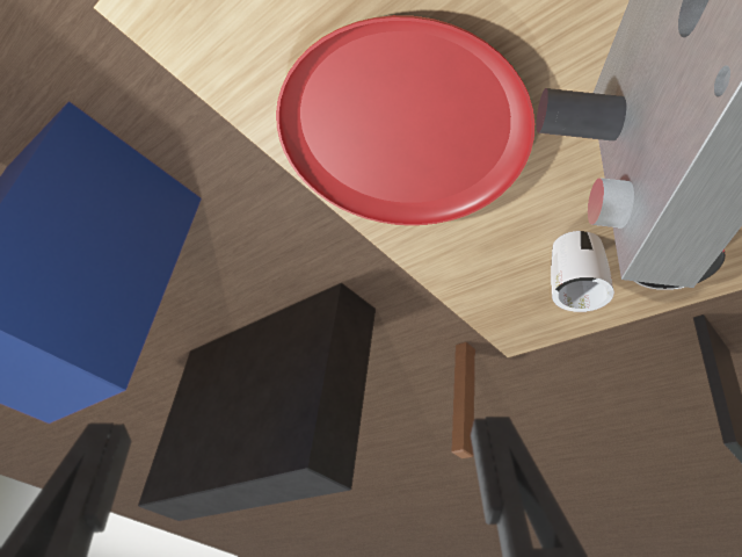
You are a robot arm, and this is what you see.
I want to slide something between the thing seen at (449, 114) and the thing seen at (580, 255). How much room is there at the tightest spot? 8.3 cm
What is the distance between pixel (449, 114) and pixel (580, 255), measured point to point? 16.9 cm
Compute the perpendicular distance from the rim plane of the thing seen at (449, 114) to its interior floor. 1.2 cm
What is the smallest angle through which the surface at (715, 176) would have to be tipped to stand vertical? 90 degrees
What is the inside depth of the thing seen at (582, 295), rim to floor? 5.0 cm
